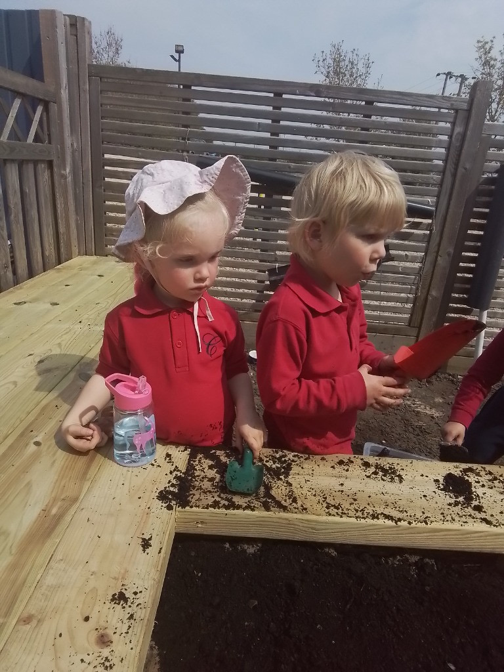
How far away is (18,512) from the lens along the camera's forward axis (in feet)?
3.83

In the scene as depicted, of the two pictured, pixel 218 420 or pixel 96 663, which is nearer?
pixel 96 663

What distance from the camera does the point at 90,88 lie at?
169 inches

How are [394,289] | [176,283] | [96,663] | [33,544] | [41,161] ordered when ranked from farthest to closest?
[394,289] > [41,161] > [176,283] > [33,544] > [96,663]

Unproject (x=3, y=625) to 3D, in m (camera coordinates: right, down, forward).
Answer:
(-0.49, 0.57, 0.87)

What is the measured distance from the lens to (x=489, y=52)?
1575 cm

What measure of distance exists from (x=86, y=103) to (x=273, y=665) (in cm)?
475

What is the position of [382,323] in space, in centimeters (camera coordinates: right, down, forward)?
(151, -15, 509)

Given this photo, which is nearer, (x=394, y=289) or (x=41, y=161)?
(x=41, y=161)

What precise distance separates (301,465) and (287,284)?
59 centimetres

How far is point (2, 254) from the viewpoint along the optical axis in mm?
3340

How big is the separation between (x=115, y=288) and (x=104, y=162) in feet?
5.73

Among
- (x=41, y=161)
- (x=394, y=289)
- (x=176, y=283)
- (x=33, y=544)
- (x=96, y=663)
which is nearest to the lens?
(x=96, y=663)

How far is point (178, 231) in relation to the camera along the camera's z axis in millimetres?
1297

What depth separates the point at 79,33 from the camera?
162 inches

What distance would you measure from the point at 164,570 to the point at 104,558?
14 cm

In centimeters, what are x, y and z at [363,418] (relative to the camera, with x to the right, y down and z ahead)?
(101, 74, 398)

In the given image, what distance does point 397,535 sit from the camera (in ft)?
4.02

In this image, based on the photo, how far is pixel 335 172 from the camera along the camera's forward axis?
1.43 m

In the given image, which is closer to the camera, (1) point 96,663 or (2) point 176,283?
(1) point 96,663

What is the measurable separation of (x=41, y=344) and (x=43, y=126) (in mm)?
2689

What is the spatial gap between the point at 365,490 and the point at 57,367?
1.55 metres

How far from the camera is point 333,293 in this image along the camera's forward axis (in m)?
1.59
